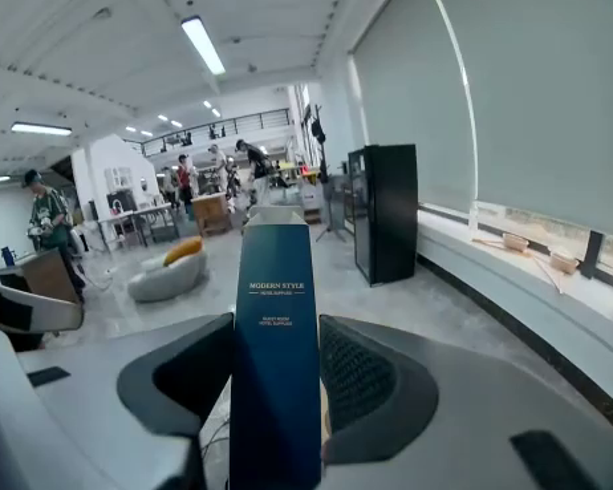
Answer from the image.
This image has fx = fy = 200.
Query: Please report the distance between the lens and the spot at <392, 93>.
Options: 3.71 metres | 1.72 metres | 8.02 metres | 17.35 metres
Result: 1.72 metres
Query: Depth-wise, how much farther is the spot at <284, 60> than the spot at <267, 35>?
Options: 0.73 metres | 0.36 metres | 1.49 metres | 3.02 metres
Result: 0.73 metres
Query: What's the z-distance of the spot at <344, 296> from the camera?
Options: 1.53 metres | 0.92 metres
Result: 1.53 metres
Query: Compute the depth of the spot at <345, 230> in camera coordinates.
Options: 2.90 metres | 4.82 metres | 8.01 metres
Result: 2.90 metres
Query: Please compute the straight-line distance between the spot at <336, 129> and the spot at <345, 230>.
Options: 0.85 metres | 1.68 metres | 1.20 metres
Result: 1.68 metres
